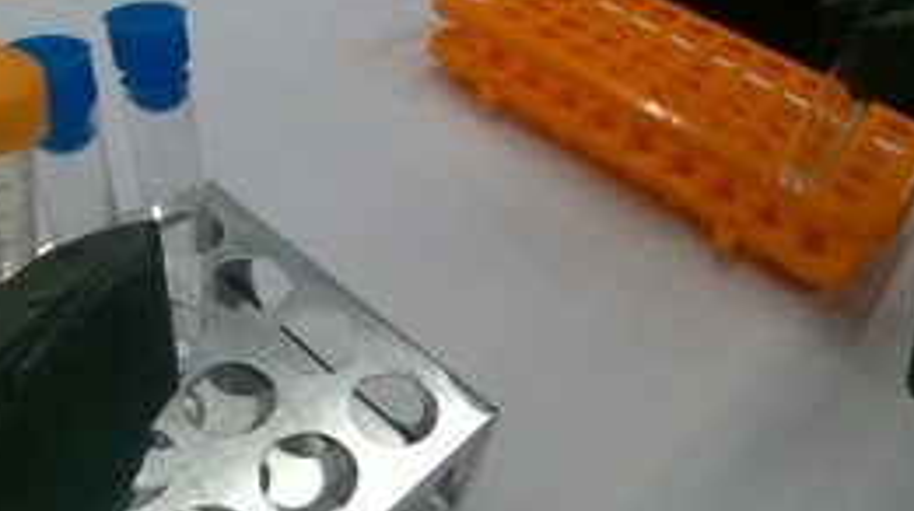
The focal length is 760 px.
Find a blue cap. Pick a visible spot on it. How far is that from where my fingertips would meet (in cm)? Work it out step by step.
Where the fingertips would meet: at (529, 248), depth ≈ 11.2 cm
Blue cap: at (61, 50), depth ≈ 14.3 cm
Forward = object depth - fingertip depth = 14.3 - 11.2 = 3.1 cm
Right of the fingertips ≈ -8.5 cm
Down from the fingertips ≈ -3.7 cm
Distance = sqrt(forward^2 + right^2 + down^2) = sqrt(3.1^2 + (-8.5)^2 + (-3.7)^2) = 9.8 cm
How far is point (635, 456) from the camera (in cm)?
25.5
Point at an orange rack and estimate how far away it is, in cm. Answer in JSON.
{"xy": [625, 75], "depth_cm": 36.3}
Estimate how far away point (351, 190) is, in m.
0.331
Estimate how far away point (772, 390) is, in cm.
29.1
